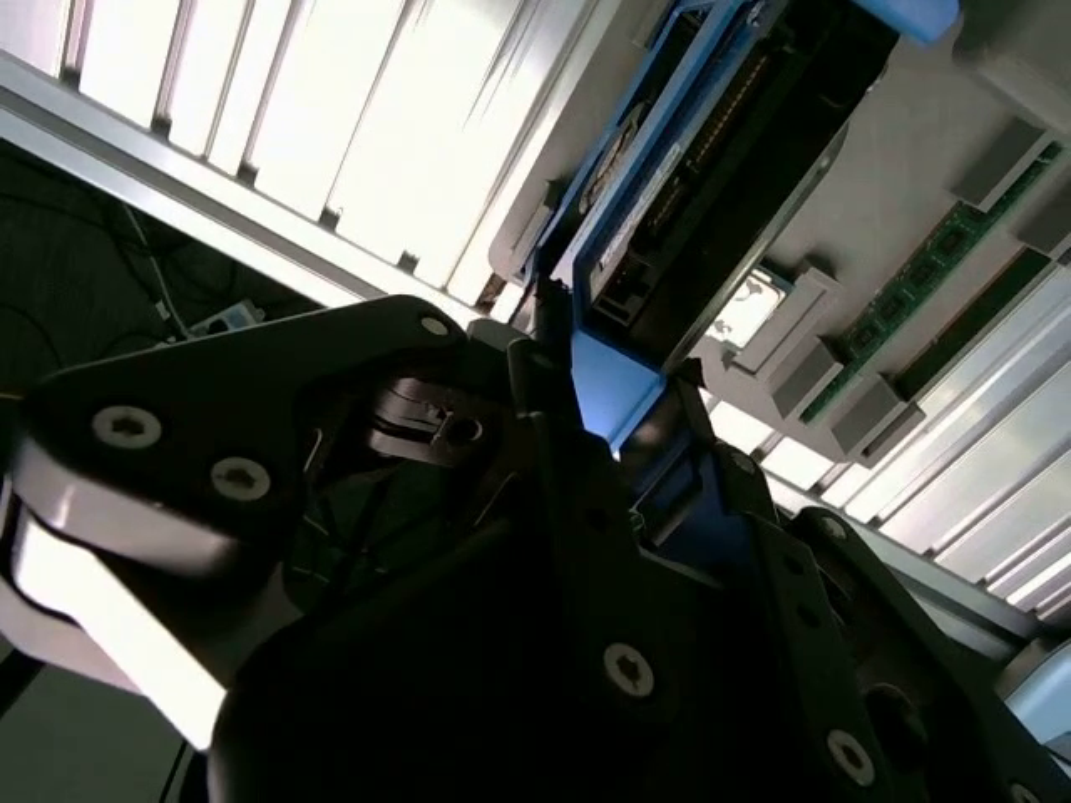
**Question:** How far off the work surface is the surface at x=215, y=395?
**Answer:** 223 mm

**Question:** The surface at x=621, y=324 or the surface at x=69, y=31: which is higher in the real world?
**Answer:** The surface at x=621, y=324

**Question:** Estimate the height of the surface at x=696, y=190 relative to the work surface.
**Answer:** 154 mm

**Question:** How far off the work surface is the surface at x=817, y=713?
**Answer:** 239 mm

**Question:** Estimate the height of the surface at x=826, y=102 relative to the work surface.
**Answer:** 152 mm

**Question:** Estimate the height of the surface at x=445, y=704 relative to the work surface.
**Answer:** 247 mm

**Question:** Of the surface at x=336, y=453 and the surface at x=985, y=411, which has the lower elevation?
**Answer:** The surface at x=985, y=411

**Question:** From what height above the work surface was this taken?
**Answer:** 285 mm

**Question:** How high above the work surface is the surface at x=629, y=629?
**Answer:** 237 mm

